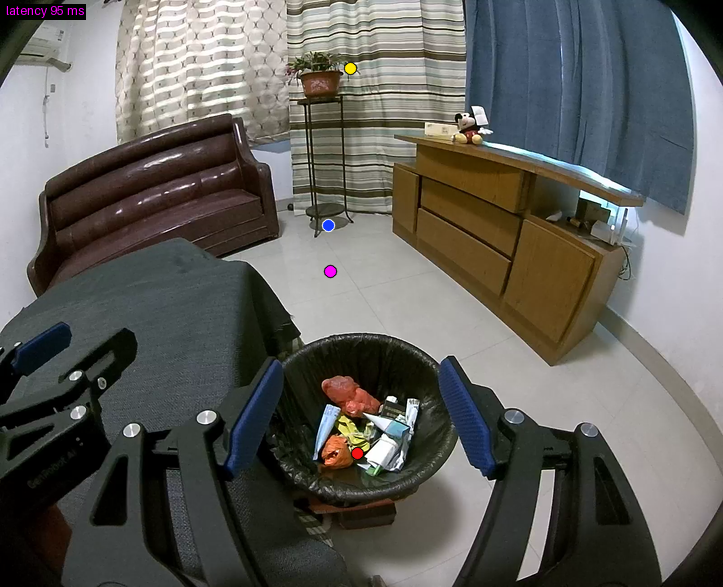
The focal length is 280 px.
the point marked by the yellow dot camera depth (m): 1.40
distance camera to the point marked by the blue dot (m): 1.89
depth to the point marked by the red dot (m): 0.32
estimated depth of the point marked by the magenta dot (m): 1.45
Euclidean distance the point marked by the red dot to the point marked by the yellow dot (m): 1.99
